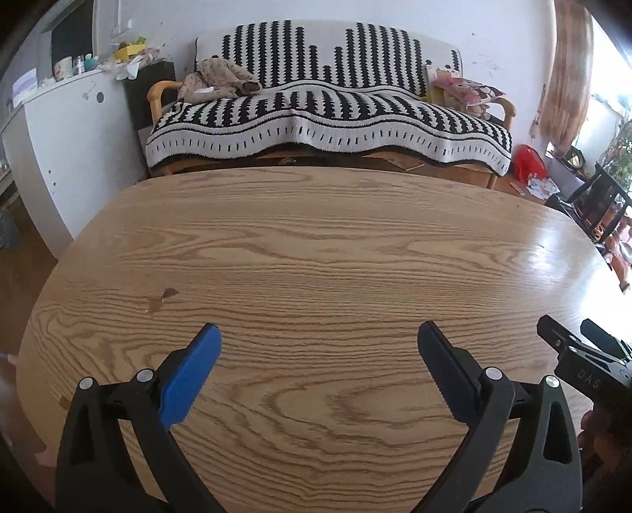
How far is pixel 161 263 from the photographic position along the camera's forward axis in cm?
25.2

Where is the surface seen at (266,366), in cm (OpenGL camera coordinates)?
(-4.1, -8.9, -17.8)

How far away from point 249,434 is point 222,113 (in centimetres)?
94.6

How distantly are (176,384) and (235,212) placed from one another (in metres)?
0.283

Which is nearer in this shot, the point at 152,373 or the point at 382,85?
the point at 152,373

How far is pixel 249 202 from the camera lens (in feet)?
1.097

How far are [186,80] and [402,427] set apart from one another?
1.446 meters

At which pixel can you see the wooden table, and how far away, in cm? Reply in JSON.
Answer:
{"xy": [316, 245], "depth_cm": 27.6}

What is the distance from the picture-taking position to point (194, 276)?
0.788 feet

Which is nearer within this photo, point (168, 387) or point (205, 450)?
point (168, 387)

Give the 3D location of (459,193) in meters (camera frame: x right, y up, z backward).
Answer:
(0.262, 0.115, -0.379)

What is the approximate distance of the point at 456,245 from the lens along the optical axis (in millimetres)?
283

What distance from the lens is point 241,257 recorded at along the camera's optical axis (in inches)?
10.28

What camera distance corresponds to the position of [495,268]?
256 millimetres

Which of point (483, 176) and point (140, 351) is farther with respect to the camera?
point (483, 176)

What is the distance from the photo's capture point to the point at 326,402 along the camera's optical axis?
0.523 feet

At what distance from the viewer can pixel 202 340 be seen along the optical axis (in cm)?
9.1

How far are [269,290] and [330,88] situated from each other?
1.249m
